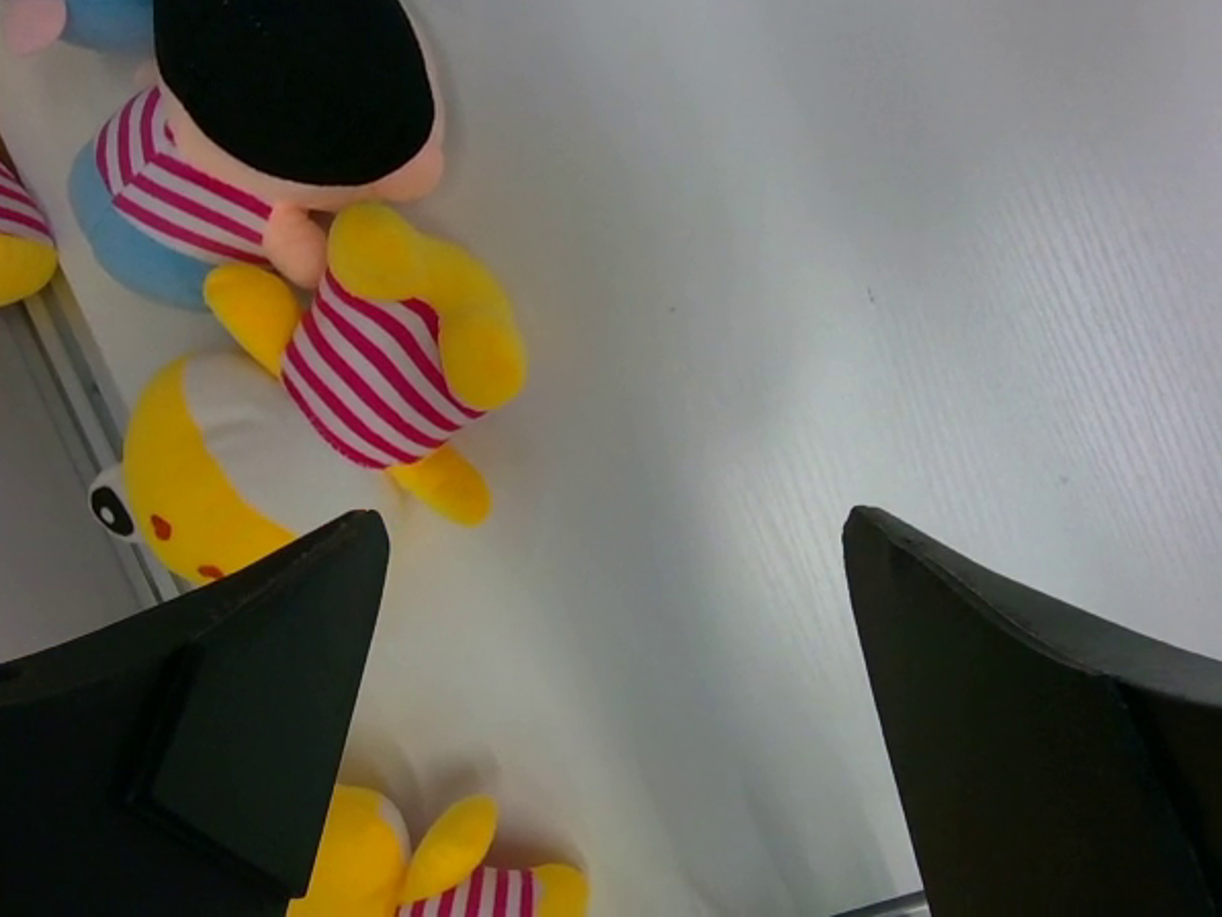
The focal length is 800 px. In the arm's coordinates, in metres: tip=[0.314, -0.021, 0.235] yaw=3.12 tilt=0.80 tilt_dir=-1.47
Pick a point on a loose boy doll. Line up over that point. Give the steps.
Loose boy doll: pixel (291, 58)
Spot straight below the gripper: (676, 433)
Error right in the image: about -0.132 m
Error up in the image: about 0.140 m
Image right, in the arm's axes = (cos(yaw), sin(yaw)) = (cos(3.12), sin(3.12)) = (-1.000, 0.022)
Image up, in the arm's axes = (-sin(yaw), cos(yaw)) = (-0.022, -1.000)
Move = error right * image right + error up * image up = -0.132 * (-1.000, 0.022) + 0.140 * (-0.022, -1.000) = (0.129, -0.143) m
New position = tip + move = (0.314, -0.021) + (0.129, -0.143) = (0.443, -0.164) m
Length of the move = sqrt(0.129^2 + (-0.143)^2) = 0.193 m
Lined up before moving (within 0.02 m)? 0.193 >= 0.02, so no
